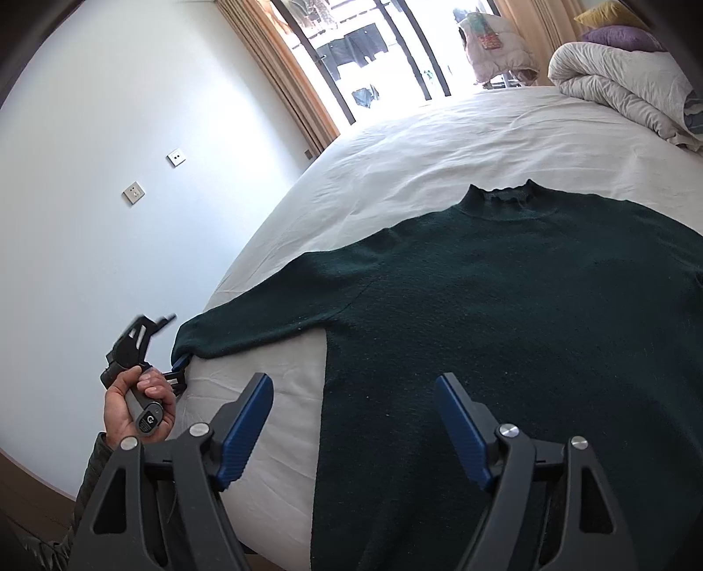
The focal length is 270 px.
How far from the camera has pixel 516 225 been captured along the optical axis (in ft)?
0.941

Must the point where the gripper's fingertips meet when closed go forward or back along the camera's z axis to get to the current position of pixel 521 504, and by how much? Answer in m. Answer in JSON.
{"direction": "back", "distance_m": 0.086}

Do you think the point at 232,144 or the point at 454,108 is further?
the point at 232,144

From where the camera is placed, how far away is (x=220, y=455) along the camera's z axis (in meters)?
0.067

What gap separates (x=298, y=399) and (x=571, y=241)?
0.355 meters

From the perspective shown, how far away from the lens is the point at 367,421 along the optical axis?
0.701 ft

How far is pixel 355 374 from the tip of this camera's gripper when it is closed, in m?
0.124

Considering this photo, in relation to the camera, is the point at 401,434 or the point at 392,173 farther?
the point at 392,173

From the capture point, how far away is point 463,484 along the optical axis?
148mm

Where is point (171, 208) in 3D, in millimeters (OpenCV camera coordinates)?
(-964, -519, 1142)

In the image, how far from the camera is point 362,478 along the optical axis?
18.0 cm

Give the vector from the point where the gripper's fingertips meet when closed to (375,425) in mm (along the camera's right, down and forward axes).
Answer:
(18, 63, 78)

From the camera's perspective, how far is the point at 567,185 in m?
0.311

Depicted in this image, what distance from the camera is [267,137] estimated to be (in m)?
1.828

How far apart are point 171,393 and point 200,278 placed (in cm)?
121.7

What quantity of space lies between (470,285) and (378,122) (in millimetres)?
1128

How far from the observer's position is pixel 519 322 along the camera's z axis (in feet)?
0.682

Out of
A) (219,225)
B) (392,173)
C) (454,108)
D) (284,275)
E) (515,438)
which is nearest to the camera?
(515,438)

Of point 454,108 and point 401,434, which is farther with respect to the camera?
point 454,108

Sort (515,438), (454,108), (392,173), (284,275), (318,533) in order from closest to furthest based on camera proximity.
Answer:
(515,438)
(318,533)
(284,275)
(392,173)
(454,108)

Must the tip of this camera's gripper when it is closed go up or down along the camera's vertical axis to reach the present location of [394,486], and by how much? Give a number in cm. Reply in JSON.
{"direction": "down", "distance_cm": 9.6}

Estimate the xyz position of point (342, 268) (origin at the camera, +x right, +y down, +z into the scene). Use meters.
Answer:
(-0.012, -0.051, 0.366)

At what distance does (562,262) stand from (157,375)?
0.519 meters

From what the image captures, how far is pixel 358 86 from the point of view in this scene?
2.081 metres

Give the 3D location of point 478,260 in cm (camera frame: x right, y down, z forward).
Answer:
(14.1, -5.0, 27.5)

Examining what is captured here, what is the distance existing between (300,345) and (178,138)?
1.636 meters

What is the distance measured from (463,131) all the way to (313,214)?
1.657 ft
